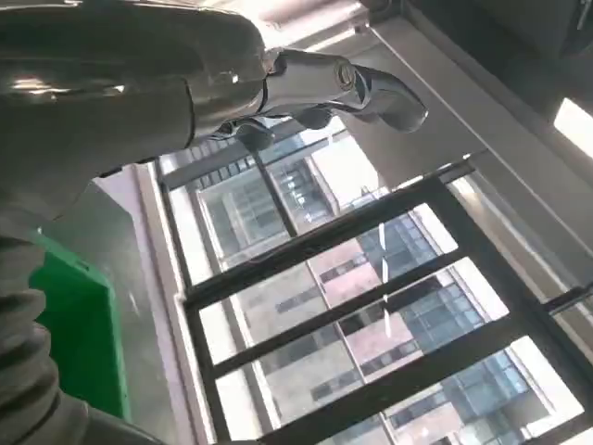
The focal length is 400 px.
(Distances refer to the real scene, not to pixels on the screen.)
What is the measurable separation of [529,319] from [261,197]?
2238 mm

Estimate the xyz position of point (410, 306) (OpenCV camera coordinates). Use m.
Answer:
(0.761, 0.561, 2.615)

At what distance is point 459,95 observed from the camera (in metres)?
3.054

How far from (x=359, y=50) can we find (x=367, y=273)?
212.7cm

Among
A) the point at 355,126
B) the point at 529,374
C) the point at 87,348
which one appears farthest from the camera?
the point at 355,126

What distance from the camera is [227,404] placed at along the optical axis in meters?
2.503

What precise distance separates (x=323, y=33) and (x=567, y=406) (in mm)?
3453

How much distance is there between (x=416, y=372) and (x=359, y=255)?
2.968 ft

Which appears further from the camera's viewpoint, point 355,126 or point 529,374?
point 355,126

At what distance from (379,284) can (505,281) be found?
0.808m

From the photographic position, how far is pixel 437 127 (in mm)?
3091

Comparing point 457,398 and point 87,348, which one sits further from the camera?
point 457,398

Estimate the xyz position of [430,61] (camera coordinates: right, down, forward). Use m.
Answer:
(1.139, -1.366, 3.307)

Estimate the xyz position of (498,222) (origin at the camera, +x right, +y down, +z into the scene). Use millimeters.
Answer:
(1409, -4, 2694)

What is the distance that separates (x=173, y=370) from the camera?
8.080ft

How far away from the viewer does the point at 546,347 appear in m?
2.194

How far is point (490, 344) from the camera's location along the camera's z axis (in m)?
2.283

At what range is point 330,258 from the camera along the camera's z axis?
9.695 feet

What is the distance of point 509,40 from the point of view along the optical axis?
2958 mm

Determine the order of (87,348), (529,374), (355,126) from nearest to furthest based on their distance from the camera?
(87,348) < (529,374) < (355,126)

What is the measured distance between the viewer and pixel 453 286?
101.89 inches

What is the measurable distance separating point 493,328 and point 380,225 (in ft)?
3.419
